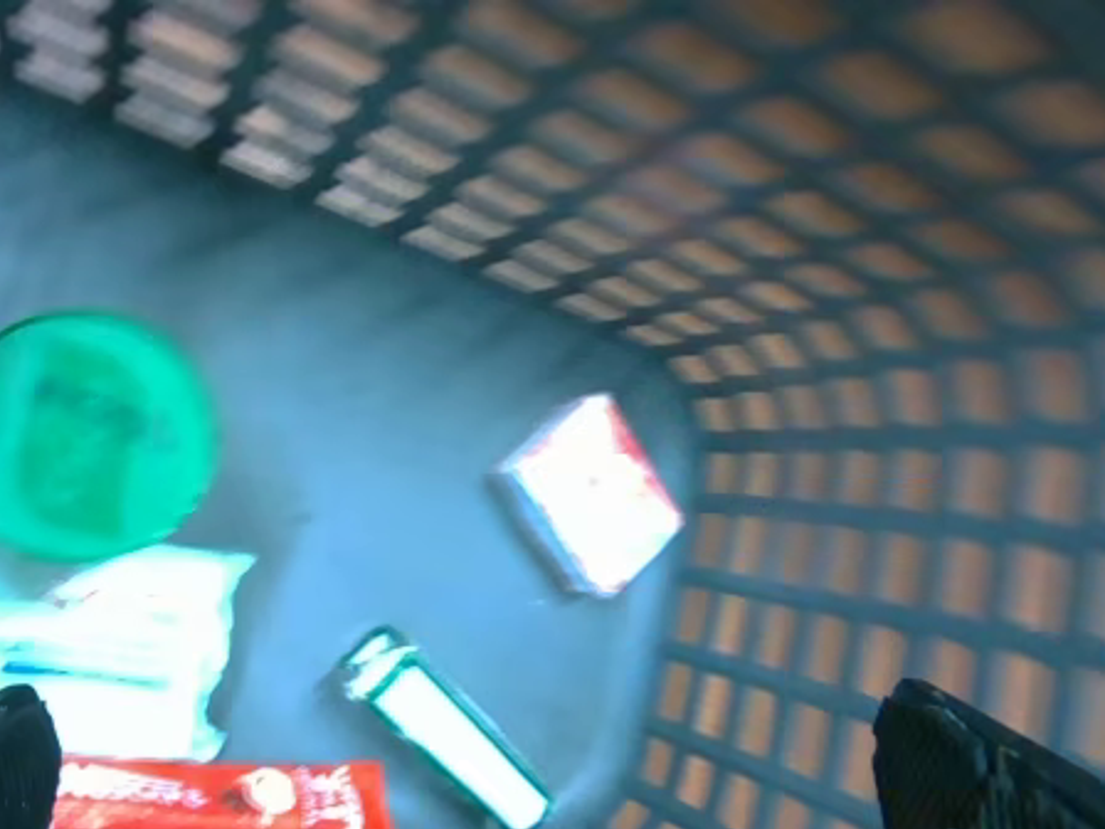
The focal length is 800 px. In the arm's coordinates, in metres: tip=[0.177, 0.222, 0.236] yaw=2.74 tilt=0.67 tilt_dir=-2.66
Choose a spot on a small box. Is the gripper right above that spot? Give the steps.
Small box: at (598, 514)
Where the gripper would land: (211, 564)
Offset right in the picture ≈ 0.160 m
Offset up in the picture ≈ 0.015 m
Picture right, in the arm's axes = (cos(yaw), sin(yaw)) = (cos(2.74), sin(2.74)) = (-0.920, 0.391)
Picture up, in the arm's axes = (-sin(yaw), cos(yaw)) = (-0.391, -0.920)
Move = offset right × picture right + offset up × picture up = 0.160 × (-0.920, 0.391) + 0.015 × (-0.391, -0.920) = (-0.153, 0.049) m
Target = tip + move = (0.177, 0.222) + (-0.153, 0.049) = (0.024, 0.271) m
Distance to move = √((-0.153)² + 0.049²) = 0.161 m
Lined up (within 0.02 m)? 0.161 ≥ 0.02, so no
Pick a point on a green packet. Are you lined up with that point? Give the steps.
Green packet: at (395, 682)
Where the gripper would land: (211, 564)
Offset right in the picture ≈ 0.065 m
Offset up in the picture ≈ -0.045 m
Picture right, in the arm's axes = (cos(yaw), sin(yaw)) = (cos(2.74), sin(2.74)) = (-0.920, 0.391)
Picture up, in the arm's axes = (-sin(yaw), cos(yaw)) = (-0.391, -0.920)
Move = offset right × picture right + offset up × picture up = 0.065 × (-0.920, 0.391) + (-0.045) × (-0.391, -0.920) = (-0.042, 0.067) m
Target = tip + move = (0.177, 0.222) + (-0.042, 0.067) = (0.135, 0.289) m
Distance to move = √((-0.042)² + 0.067²) = 0.079 m
Lined up (within 0.02 m)? 0.079 ≥ 0.02, so no
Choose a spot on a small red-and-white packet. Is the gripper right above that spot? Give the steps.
Small red-and-white packet: at (127, 800)
Where the gripper would land: (211, 564)
Offset right in the picture ≈ -0.025 m
Offset up in the picture ≈ -0.071 m
Picture right, in the arm's axes = (cos(yaw), sin(yaw)) = (cos(2.74), sin(2.74)) = (-0.920, 0.391)
Picture up, in the arm's axes = (-sin(yaw), cos(yaw)) = (-0.391, -0.920)
Move = offset right × picture right + offset up × picture up = -0.025 × (-0.920, 0.391) + (-0.071) × (-0.391, -0.920) = (0.051, 0.056) m
Target = tip + move = (0.177, 0.222) + (0.051, 0.056) = (0.228, 0.278) m
Distance to move = √(0.051² + 0.056²) = 0.076 m
Lined up (within 0.02 m)? 0.076 ≥ 0.02, so no
